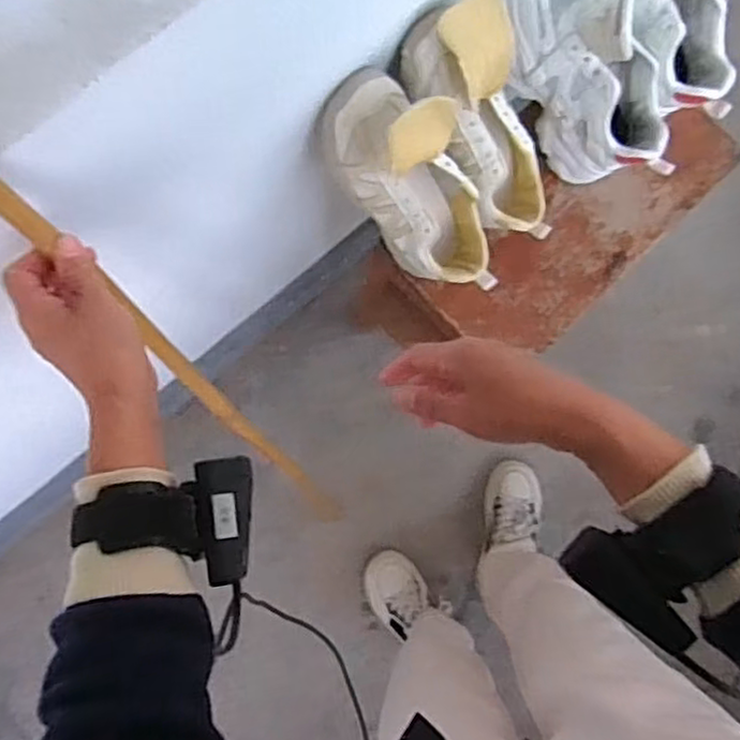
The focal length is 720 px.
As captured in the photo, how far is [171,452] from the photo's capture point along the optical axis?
1.10m

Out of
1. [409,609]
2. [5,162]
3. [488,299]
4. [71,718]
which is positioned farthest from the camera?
[409,609]

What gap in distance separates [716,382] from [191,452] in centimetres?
92.8

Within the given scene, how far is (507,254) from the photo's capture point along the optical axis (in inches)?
30.98

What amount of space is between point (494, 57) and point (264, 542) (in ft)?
2.64

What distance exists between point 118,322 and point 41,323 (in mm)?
47

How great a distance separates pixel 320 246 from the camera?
100.3 centimetres

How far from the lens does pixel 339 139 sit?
63.8cm

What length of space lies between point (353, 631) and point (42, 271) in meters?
0.92

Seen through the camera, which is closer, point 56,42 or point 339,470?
point 56,42

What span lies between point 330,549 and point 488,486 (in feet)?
0.95

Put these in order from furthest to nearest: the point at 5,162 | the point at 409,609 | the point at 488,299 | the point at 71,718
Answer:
the point at 409,609, the point at 488,299, the point at 5,162, the point at 71,718

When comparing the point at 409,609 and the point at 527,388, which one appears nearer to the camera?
the point at 527,388

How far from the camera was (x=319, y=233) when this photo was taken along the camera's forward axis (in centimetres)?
96.5

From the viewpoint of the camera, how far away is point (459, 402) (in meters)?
0.41

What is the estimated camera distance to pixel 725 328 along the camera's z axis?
1.30m

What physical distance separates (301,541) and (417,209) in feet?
2.36

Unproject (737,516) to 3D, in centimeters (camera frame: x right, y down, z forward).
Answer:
(17.2, 6.8, 34.4)

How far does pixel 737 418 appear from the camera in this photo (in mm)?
1320

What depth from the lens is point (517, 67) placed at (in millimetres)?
699

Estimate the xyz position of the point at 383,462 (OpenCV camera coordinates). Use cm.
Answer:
(2.3, 16.4, 128.8)

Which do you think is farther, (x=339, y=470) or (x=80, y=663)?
(x=339, y=470)

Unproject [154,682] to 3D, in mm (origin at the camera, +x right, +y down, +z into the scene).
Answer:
(-109, 158, 369)
